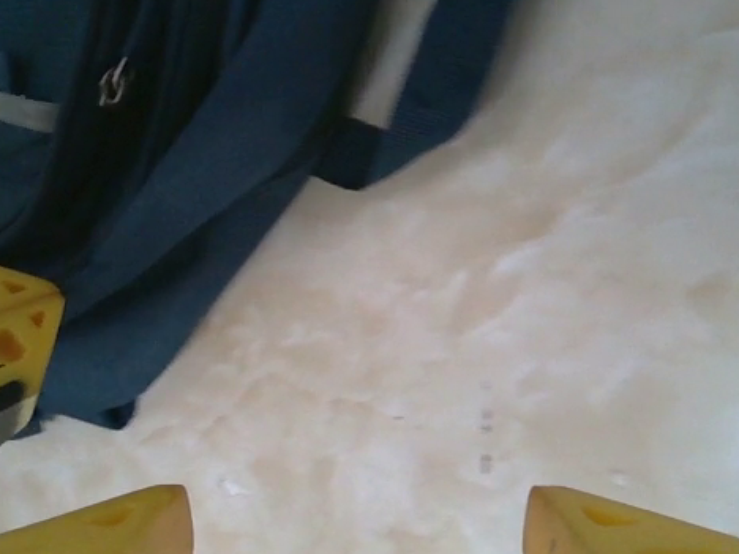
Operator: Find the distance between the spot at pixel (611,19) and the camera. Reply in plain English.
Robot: About 176 mm.
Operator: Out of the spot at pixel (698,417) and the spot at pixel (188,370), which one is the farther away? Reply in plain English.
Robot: the spot at pixel (188,370)
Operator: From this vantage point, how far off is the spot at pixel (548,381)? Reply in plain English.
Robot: Somewhere near 188 mm.
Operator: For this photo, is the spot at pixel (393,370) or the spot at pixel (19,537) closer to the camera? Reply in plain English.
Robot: Should be the spot at pixel (19,537).
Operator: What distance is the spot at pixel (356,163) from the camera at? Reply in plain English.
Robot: Around 216 mm.
